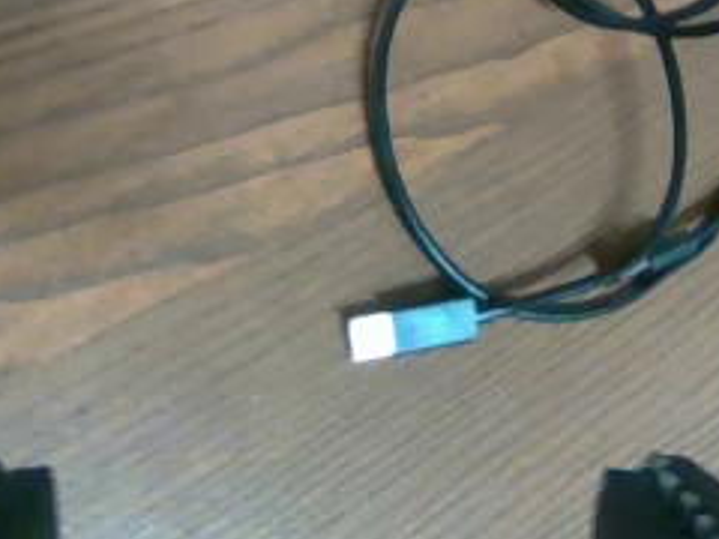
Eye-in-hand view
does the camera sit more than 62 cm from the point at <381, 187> No.
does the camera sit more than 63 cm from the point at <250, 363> No.
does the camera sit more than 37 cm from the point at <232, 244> No.
